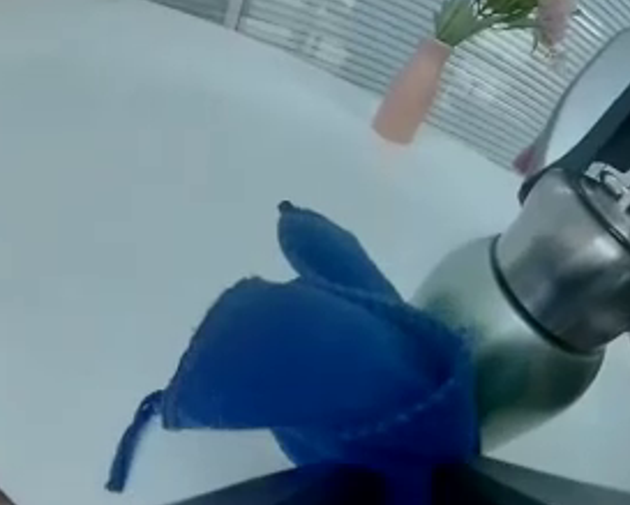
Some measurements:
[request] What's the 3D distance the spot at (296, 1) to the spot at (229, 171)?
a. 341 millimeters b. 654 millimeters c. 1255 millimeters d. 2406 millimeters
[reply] b. 654 millimeters
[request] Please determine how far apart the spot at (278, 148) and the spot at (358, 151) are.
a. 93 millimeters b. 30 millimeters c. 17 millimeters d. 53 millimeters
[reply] a. 93 millimeters
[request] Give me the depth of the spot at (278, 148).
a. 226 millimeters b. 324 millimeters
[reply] b. 324 millimeters
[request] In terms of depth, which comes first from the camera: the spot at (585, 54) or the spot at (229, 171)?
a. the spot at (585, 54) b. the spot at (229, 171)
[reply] b. the spot at (229, 171)
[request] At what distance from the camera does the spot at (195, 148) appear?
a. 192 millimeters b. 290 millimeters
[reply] b. 290 millimeters
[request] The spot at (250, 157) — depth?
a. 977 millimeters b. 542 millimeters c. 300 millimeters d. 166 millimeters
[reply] c. 300 millimeters
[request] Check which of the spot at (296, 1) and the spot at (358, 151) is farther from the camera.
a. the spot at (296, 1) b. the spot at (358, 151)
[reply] a. the spot at (296, 1)
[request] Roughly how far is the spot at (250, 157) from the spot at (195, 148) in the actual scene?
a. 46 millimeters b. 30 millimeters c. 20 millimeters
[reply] a. 46 millimeters
